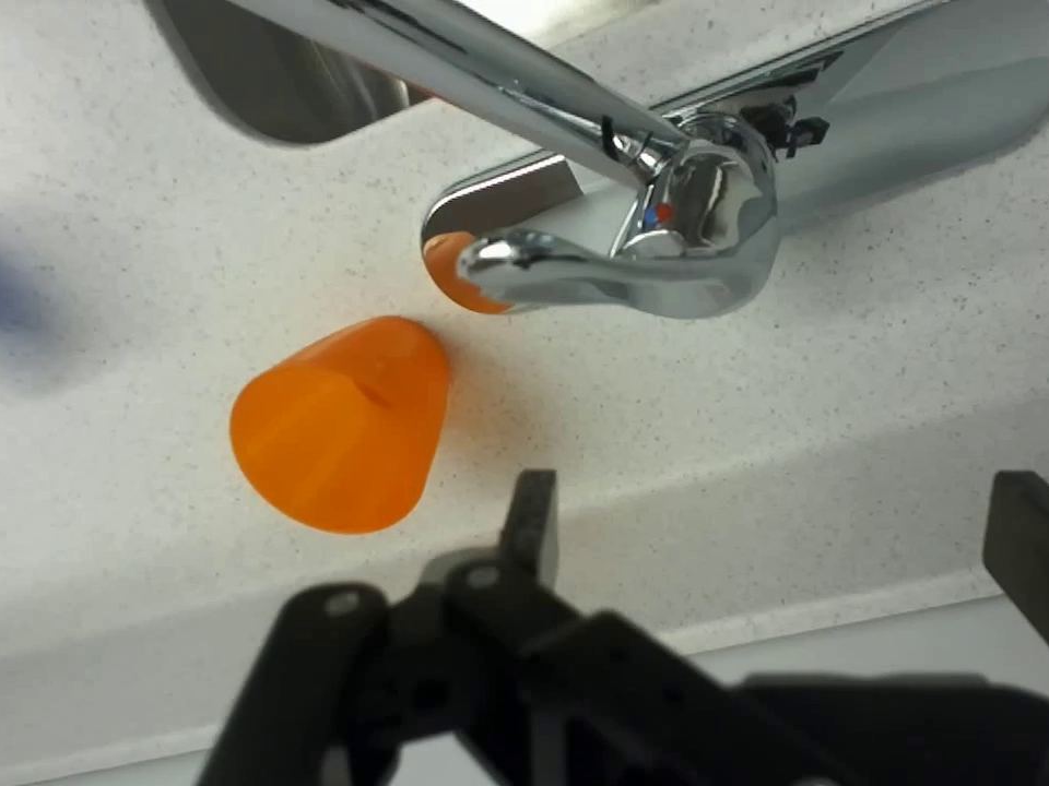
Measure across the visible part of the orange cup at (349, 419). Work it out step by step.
Actual size ≈ 7.5 cm
Endpoints: (307, 347), (406, 515)
Apparent size = sqrt((406 - 307)^2 + (515 - 347)^2) = 195 px
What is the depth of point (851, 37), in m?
0.287
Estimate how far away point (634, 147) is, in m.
0.260
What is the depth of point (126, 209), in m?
0.353
